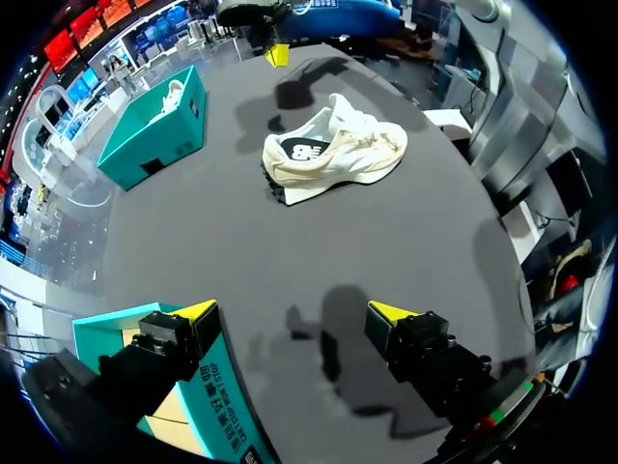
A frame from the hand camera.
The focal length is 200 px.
Is the spot at (133,162) nearer to the camera than the spot at (315,299), or the other way round?
the spot at (315,299)

What is the Euclidean distance between the spot at (217,72) and the spot at (263,101)? A rough figure will do.
about 51 cm

distance camera the spot at (466,211)
A rough figure will do.
about 32 cm

Need depth of the spot at (217,72) from the camera. A rough figure will do.
about 69 cm

Checking: how far is the spot at (466,211) from the spot at (315,299)? A rough figure will do.
about 35 cm

Are the camera and the spot at (266,340) separated by more than 50 cm? Return a boolean.
false

Depth estimate for the spot at (263,101), please. A rough figure will do.
about 50 cm

From the spot at (388,343), how far is the spot at (133,162)? A rough figure will do.
about 61 cm

